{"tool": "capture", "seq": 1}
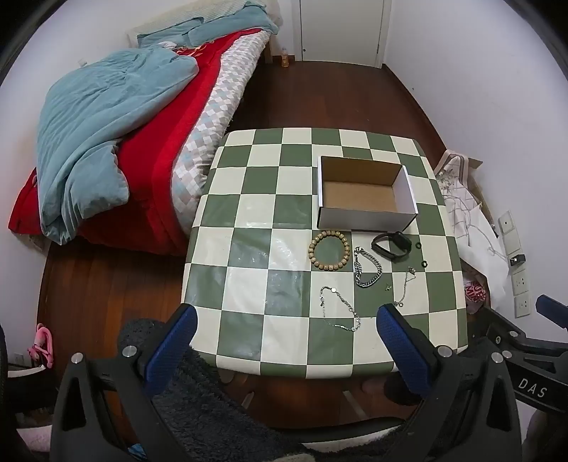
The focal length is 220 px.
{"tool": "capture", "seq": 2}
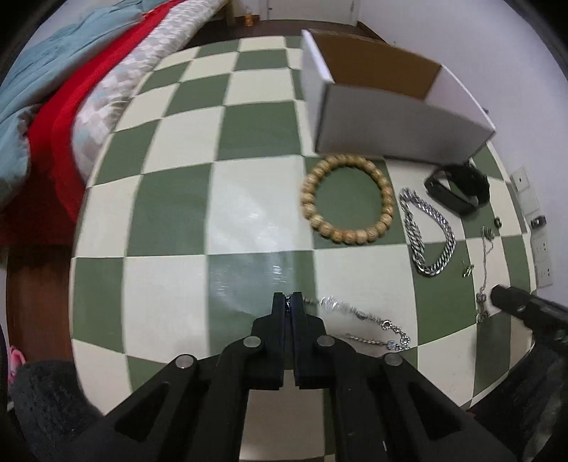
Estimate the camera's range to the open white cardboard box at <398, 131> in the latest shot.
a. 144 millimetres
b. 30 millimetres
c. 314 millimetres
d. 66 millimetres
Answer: a.
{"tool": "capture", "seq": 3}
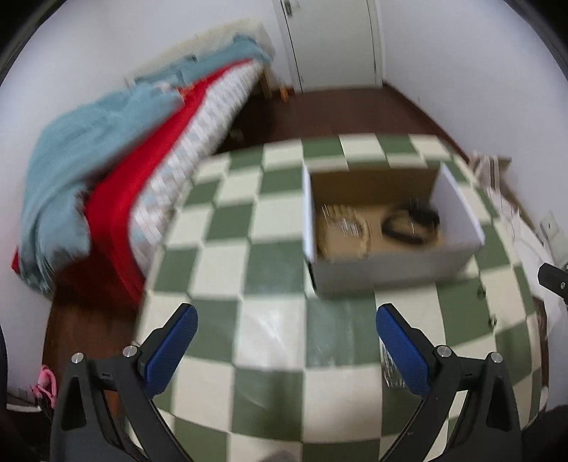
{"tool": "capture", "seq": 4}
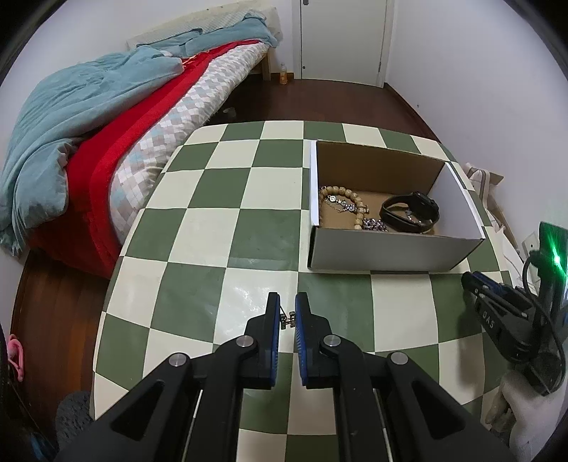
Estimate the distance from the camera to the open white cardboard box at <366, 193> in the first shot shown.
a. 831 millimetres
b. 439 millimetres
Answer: b.
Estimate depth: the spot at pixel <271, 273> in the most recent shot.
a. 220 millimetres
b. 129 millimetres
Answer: a.
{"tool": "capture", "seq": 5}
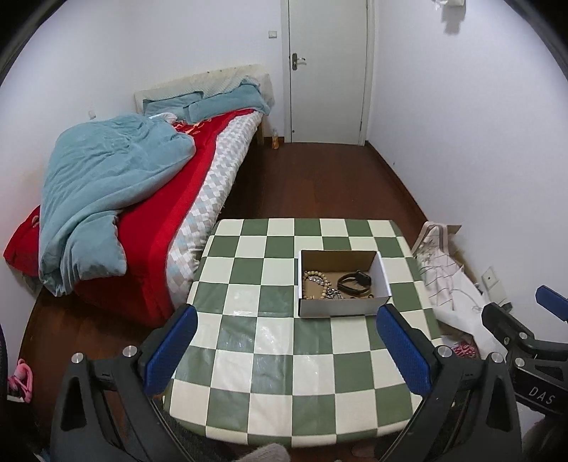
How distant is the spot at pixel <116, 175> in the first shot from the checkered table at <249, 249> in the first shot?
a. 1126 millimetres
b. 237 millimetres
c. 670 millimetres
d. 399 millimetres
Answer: d.
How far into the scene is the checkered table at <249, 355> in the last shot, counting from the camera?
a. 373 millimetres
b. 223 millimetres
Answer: a.
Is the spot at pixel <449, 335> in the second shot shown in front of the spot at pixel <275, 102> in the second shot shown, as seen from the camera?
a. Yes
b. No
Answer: a.
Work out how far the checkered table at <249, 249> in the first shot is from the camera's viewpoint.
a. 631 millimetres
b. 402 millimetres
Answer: b.
